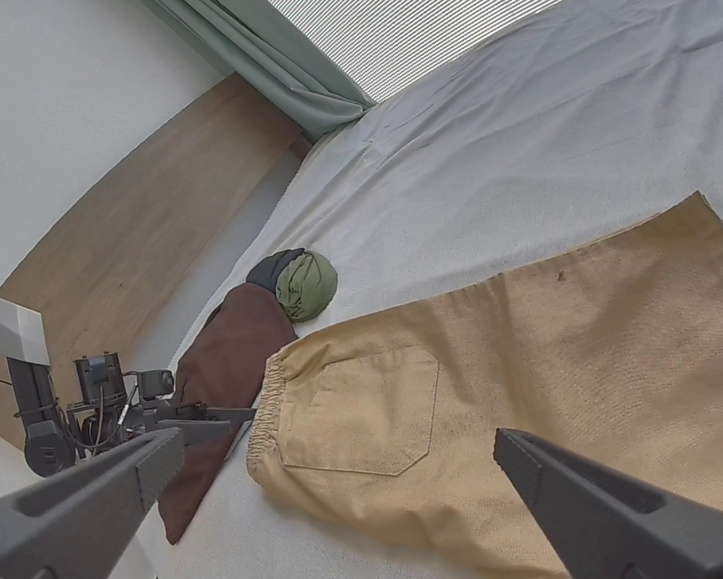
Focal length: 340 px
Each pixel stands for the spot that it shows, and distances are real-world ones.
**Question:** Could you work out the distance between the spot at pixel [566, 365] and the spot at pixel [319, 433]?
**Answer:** Around 0.209m

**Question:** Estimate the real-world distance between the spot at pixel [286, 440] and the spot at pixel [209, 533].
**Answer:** Around 0.206m

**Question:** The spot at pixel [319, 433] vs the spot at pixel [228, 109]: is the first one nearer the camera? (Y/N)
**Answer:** Y

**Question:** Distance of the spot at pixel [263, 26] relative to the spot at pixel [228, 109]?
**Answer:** Around 0.347m

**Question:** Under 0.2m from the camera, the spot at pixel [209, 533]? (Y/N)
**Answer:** N

